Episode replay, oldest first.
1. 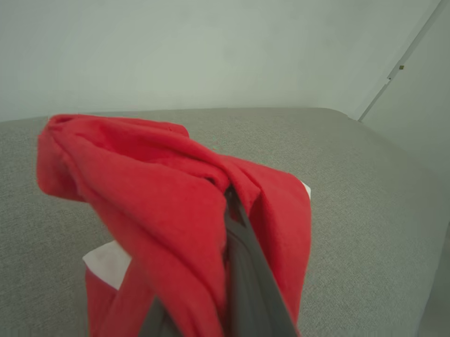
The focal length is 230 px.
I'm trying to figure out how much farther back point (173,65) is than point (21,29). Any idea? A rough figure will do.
0.13 meters
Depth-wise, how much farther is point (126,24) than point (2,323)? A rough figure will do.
0.22 meters
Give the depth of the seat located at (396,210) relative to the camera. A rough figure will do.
0.37 meters
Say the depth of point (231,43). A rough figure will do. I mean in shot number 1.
0.45 meters
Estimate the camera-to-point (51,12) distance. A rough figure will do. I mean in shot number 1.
0.30 meters
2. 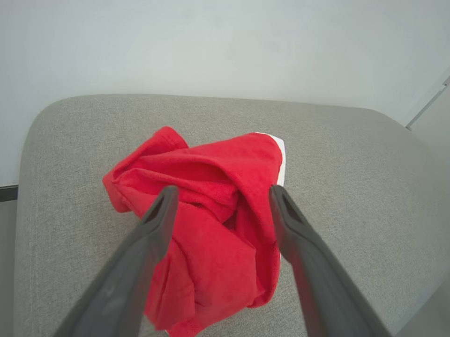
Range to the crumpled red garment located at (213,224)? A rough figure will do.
0.13 meters
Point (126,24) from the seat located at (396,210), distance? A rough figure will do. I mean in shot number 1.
0.51 meters
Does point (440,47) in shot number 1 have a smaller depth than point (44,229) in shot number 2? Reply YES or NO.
NO
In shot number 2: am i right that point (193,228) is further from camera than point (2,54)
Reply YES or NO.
NO
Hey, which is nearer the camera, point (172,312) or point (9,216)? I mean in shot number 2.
point (172,312)
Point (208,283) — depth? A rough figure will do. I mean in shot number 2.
0.12 meters
